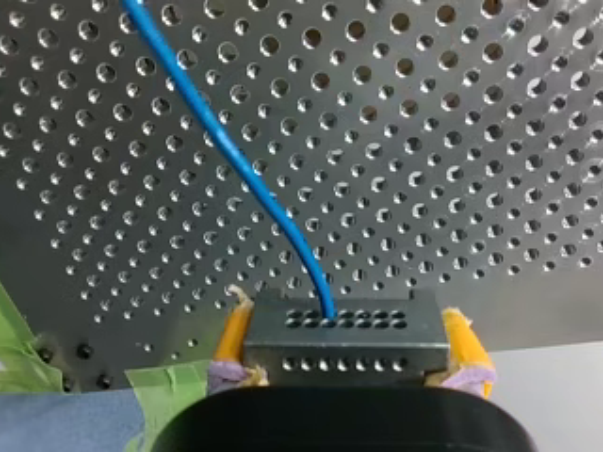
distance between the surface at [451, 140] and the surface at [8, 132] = 22.8 cm
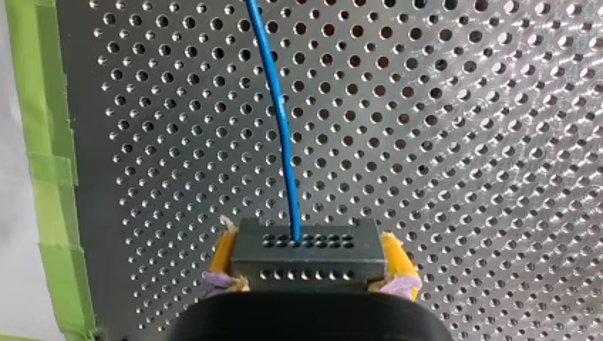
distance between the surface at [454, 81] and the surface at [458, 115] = 2.5 cm
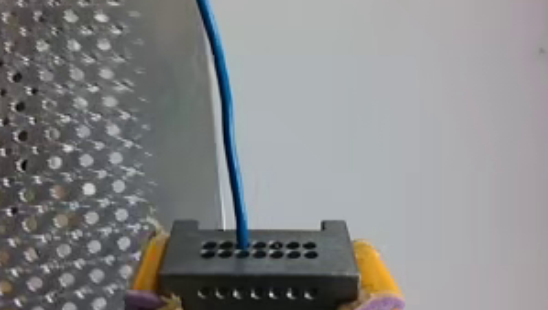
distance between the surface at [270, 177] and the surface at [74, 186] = 14.7 cm
